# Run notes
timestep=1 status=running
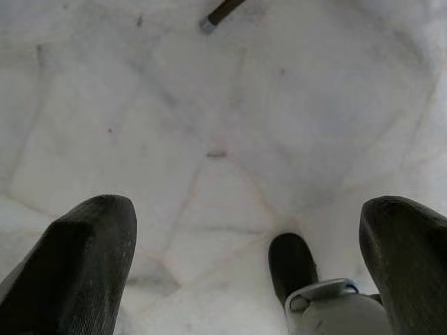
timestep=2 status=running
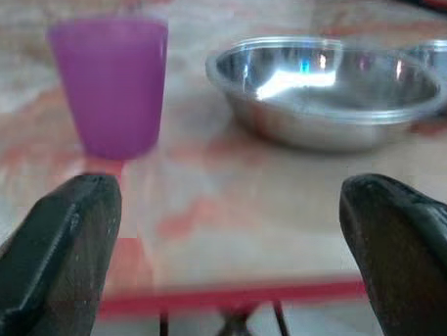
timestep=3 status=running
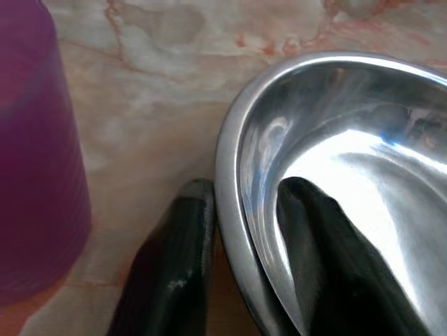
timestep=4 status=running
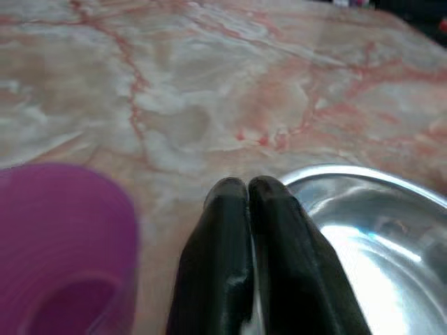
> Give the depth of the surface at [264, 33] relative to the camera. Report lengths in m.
0.486 meters
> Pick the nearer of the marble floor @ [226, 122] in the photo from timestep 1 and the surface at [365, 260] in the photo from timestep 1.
the surface at [365, 260] in the photo from timestep 1
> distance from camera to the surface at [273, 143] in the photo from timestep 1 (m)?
0.683 meters
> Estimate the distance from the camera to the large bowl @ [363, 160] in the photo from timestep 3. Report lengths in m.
0.171 meters
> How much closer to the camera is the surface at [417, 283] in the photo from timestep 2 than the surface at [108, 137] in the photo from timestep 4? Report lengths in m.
0.174 meters
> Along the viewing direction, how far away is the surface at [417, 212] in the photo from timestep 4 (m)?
0.181 meters
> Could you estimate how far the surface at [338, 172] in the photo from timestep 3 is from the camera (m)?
0.163 meters
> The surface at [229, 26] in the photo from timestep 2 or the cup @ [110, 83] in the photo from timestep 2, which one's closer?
the cup @ [110, 83] in the photo from timestep 2
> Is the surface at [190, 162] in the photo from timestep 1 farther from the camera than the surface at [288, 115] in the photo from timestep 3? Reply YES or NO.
YES
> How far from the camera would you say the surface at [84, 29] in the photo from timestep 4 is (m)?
0.404 meters
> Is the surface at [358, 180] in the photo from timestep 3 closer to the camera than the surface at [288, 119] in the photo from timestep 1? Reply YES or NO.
YES
